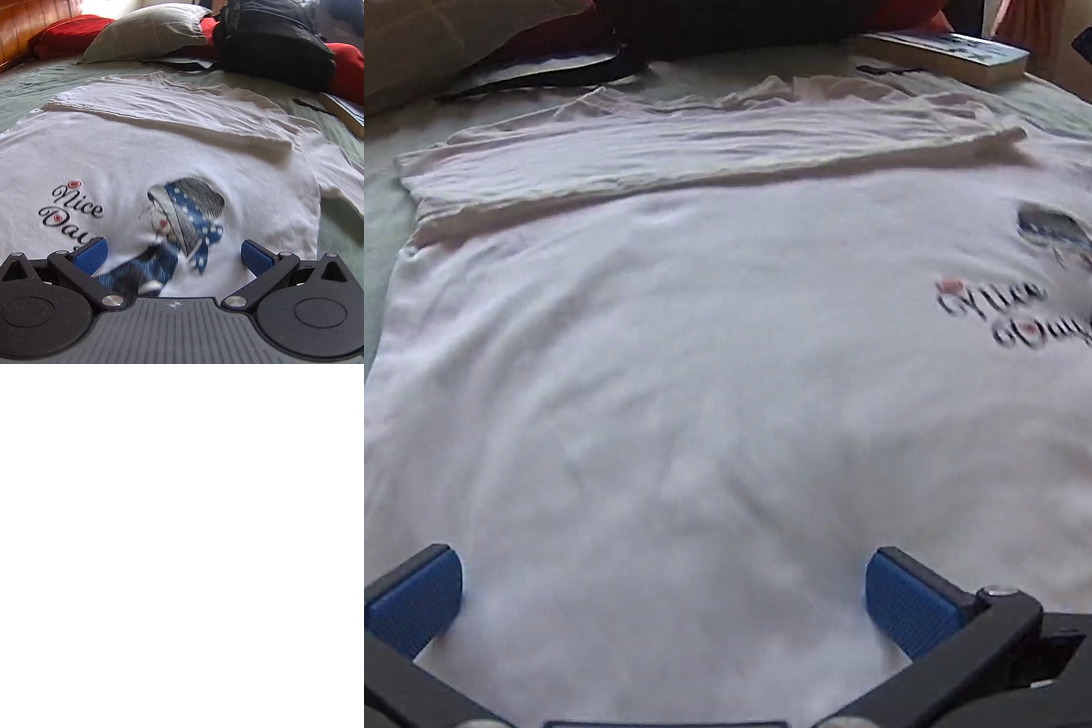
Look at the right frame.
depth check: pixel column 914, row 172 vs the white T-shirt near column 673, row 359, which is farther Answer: pixel column 914, row 172
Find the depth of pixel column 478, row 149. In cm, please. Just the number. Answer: 38.8
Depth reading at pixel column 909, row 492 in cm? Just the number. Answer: 16.8
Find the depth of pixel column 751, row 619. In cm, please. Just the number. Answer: 13.6
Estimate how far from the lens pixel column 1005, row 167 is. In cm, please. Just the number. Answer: 37.7
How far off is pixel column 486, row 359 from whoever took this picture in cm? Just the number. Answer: 20.1
